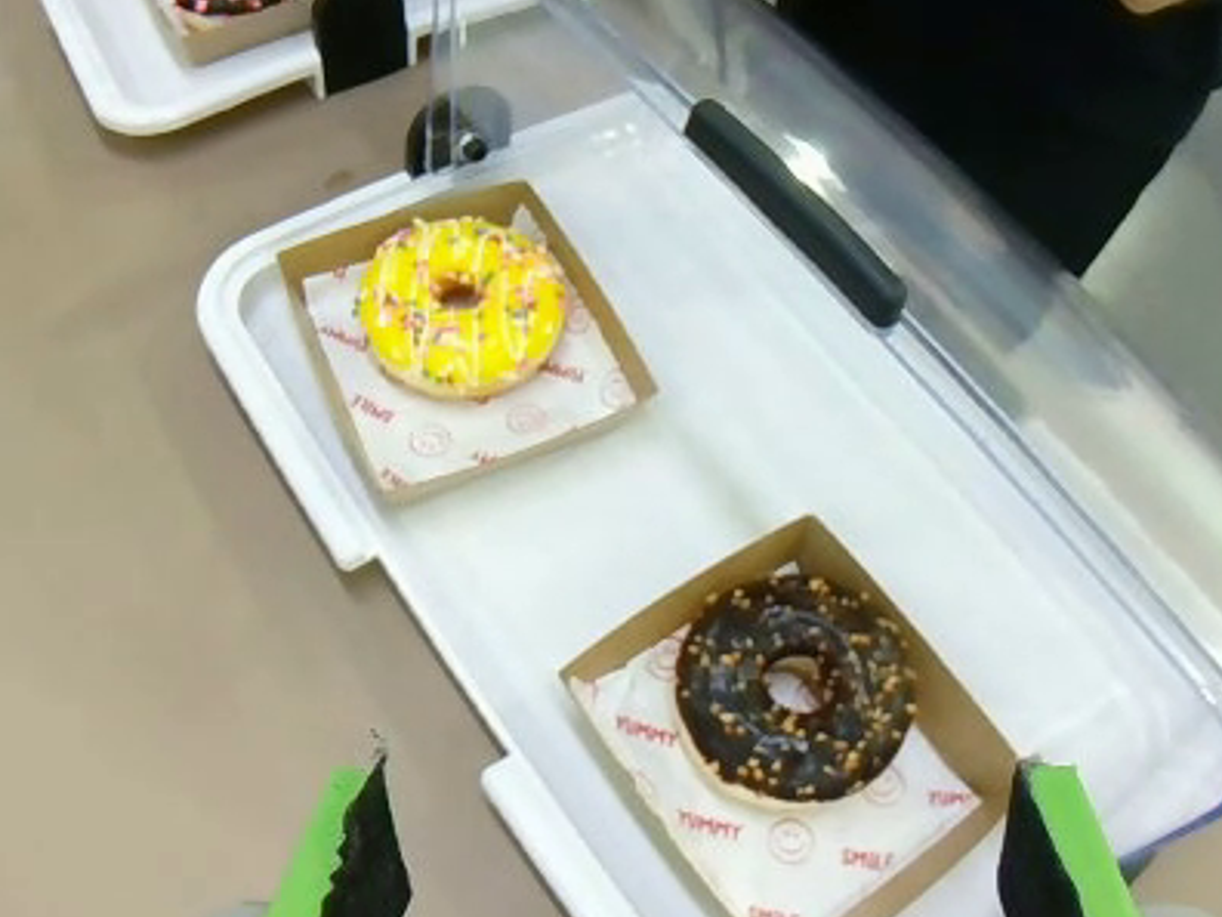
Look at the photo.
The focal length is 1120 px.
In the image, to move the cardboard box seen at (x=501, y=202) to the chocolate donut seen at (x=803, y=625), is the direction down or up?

down

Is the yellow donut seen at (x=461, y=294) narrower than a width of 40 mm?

no

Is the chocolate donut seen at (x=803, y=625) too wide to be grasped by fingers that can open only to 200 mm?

no

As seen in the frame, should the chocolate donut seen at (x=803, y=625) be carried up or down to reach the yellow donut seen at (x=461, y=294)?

up

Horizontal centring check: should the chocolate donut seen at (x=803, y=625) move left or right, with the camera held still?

left

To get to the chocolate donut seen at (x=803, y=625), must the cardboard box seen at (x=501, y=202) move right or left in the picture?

right

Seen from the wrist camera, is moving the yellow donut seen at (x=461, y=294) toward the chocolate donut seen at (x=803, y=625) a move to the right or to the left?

right

